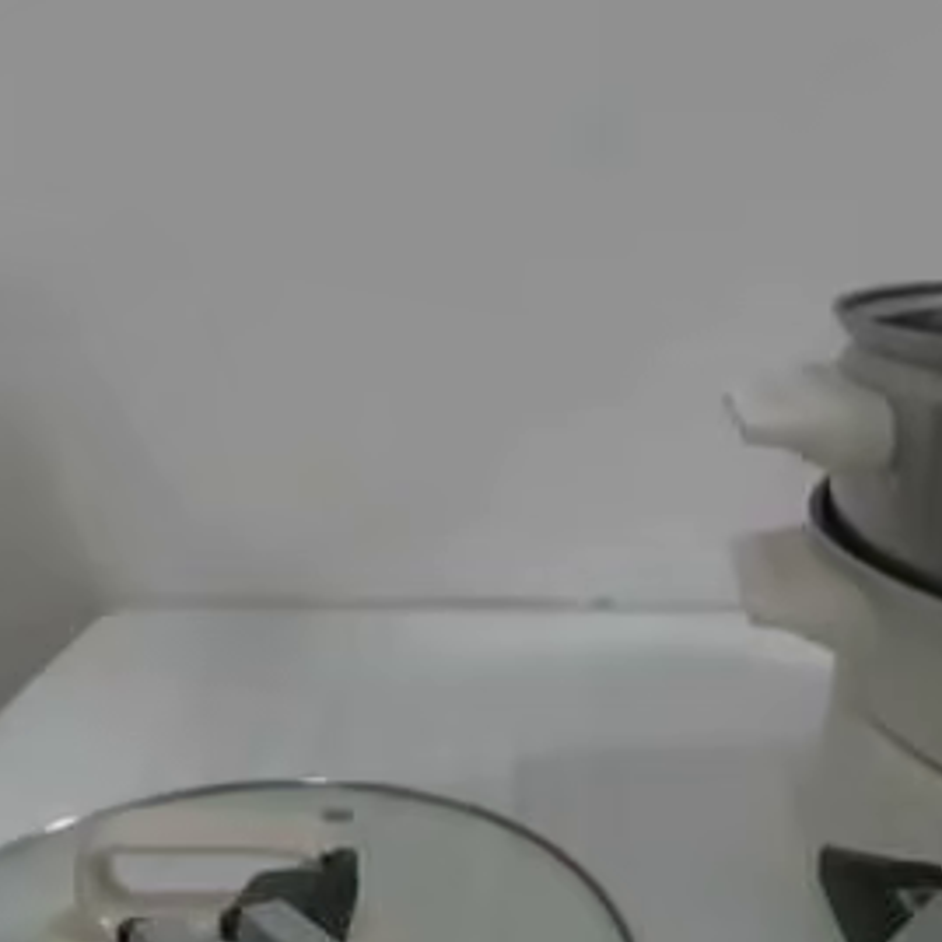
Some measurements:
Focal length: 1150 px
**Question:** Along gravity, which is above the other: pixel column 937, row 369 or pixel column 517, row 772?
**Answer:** pixel column 937, row 369

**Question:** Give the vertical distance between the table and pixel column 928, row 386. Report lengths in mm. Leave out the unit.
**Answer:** 212

